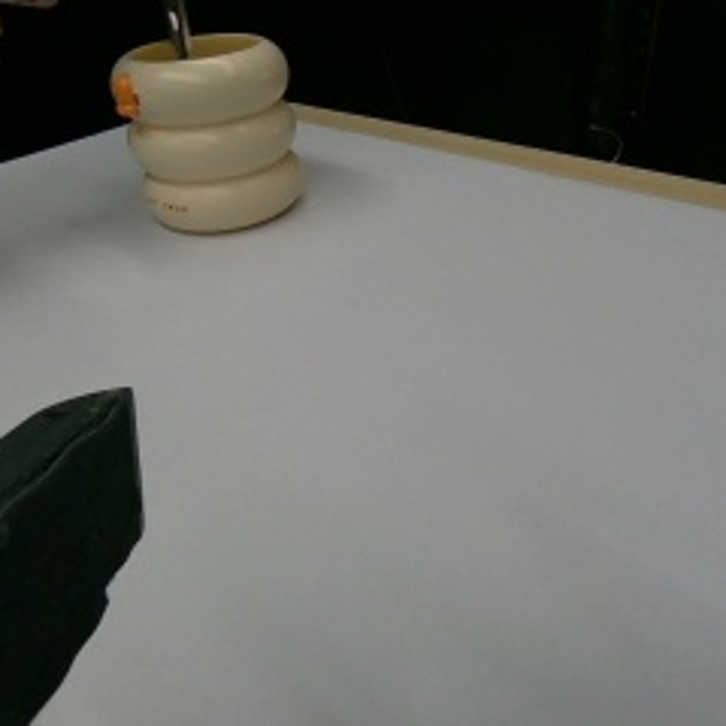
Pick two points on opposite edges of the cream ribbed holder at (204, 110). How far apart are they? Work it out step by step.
Physical span: about 9.9 cm
Edge pixels: (127, 147), (294, 119)
Apparent span = sqrt((294 - 127)^2 + (147 - 119)^2) = 169 px
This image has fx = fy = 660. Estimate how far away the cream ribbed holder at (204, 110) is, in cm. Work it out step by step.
Distance from the camera = focal length * physical span / apparent span = 660 * 9.9 / 169 = 38.7 cm
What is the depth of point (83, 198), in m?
0.478
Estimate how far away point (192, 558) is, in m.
0.210
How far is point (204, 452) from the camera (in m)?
0.249
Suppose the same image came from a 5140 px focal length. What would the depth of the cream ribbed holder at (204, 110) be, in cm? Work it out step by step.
Distance from the camera = focal length * physical span / apparent span = 5140 * 9.9 / 169 = 301.1 cm
